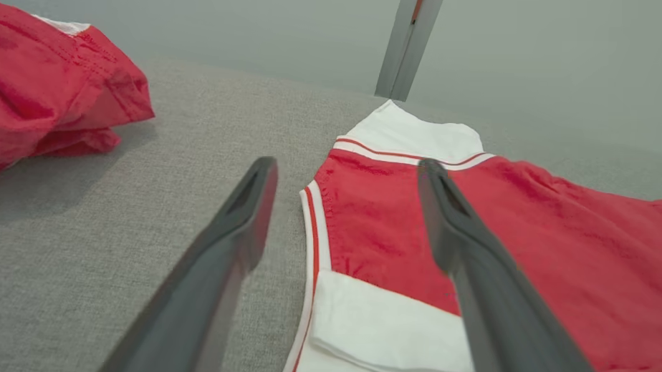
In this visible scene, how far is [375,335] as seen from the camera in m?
0.191

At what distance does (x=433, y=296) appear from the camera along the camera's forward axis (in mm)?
216

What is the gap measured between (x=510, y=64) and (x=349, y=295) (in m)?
0.719

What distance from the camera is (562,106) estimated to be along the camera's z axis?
784mm

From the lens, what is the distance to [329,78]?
743 millimetres

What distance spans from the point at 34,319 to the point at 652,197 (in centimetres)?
55.1

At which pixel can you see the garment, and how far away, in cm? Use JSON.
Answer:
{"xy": [555, 277], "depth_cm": 24.6}

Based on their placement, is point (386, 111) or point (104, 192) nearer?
point (104, 192)

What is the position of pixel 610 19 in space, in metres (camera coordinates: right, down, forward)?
(0.568, -0.336, 0.656)

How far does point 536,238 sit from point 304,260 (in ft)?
0.596

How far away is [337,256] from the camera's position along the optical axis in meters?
0.228

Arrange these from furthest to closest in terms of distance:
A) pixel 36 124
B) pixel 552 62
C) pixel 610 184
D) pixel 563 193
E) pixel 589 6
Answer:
pixel 552 62, pixel 589 6, pixel 610 184, pixel 563 193, pixel 36 124

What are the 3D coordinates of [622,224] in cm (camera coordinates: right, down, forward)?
(26.2, 3.6, 30.9)

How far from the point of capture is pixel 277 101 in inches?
14.87

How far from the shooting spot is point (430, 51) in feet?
2.311

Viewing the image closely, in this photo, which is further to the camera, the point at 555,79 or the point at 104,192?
the point at 555,79

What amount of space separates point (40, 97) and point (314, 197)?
0.571ft

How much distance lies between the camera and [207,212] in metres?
0.238
